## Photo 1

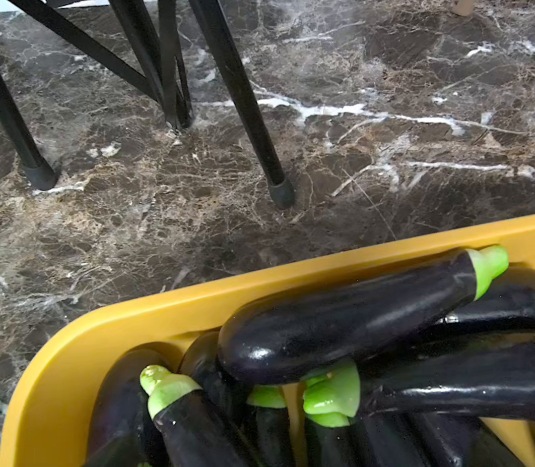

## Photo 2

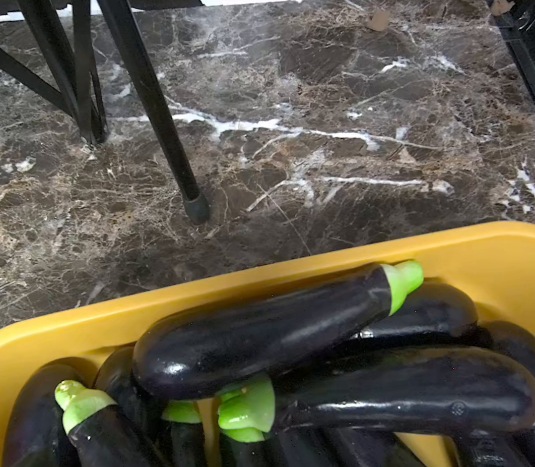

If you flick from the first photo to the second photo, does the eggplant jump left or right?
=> left
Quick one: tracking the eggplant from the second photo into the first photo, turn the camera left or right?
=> right
